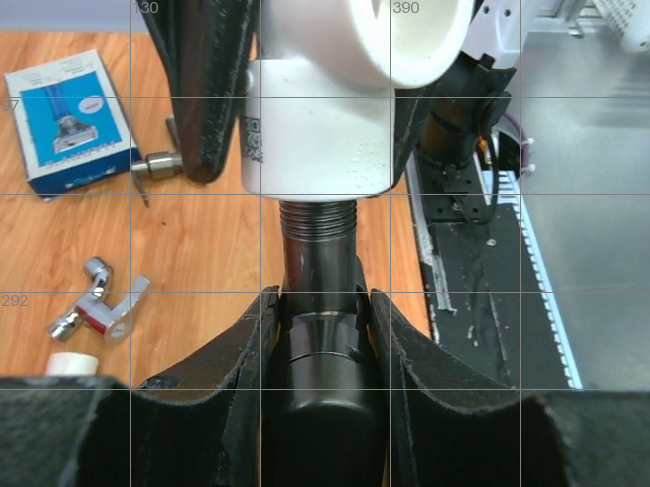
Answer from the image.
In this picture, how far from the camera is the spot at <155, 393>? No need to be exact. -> The camera is 0.06 m from the spot at <155, 393>.
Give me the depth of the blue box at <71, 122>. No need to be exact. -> It's roughly 0.51 m from the lens.
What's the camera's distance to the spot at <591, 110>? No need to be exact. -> Around 0.59 m.
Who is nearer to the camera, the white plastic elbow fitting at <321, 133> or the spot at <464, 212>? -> The white plastic elbow fitting at <321, 133> is closer.
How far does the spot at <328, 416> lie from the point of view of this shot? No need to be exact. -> About 0.08 m from the camera.
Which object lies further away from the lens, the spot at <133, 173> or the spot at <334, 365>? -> The spot at <133, 173> is further.
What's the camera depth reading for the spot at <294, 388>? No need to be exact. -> That's 0.09 m.
